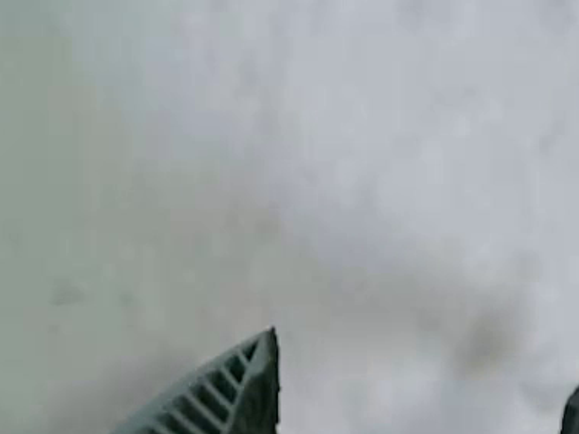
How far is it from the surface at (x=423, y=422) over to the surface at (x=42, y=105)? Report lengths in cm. 10.3 centimetres
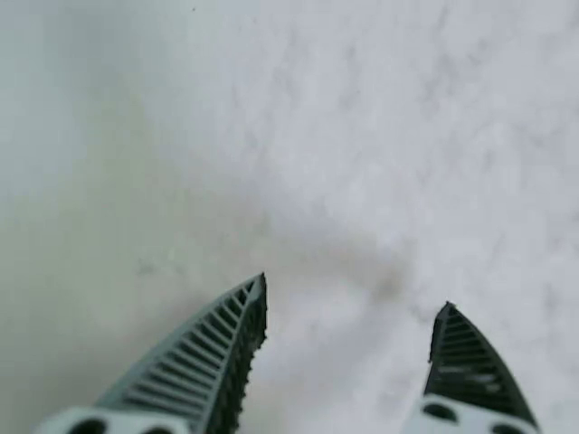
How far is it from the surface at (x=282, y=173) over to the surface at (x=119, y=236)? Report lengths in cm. 6.7 centimetres
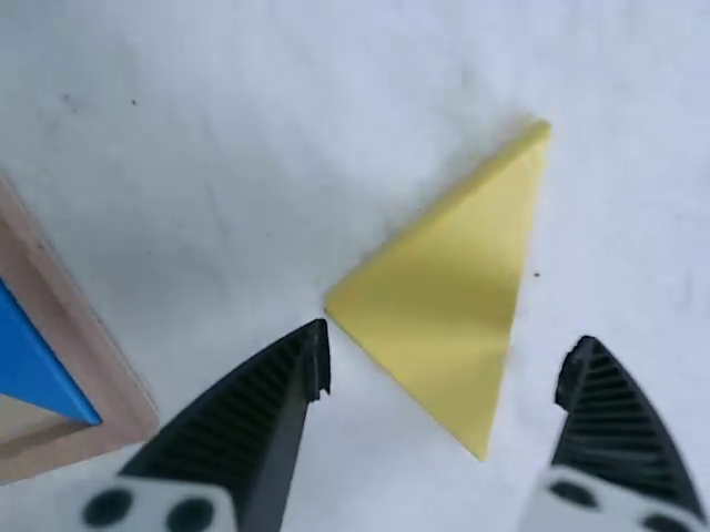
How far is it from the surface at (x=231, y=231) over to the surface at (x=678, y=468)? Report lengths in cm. 11.3 centimetres
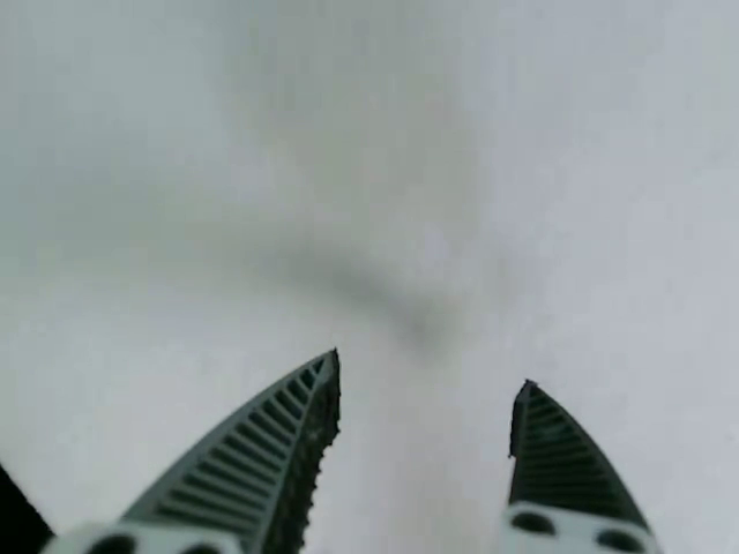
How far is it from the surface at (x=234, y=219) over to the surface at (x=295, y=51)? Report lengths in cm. 5.0 centimetres
